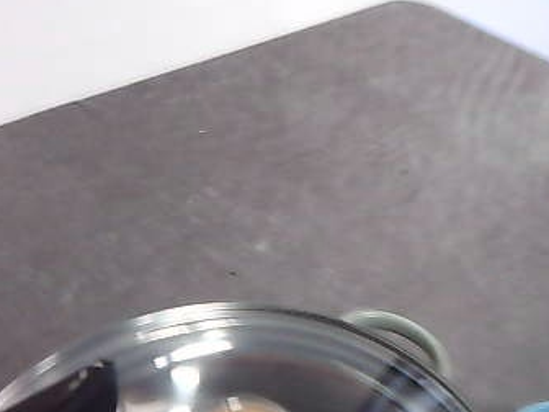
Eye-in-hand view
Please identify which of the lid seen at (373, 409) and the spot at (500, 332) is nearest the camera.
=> lid seen at (373, 409)
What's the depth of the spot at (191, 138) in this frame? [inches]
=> 30.3
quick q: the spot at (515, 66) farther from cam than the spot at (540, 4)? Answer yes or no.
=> No.
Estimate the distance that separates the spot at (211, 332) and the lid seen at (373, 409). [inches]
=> 3.6
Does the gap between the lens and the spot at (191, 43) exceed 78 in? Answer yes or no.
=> No.
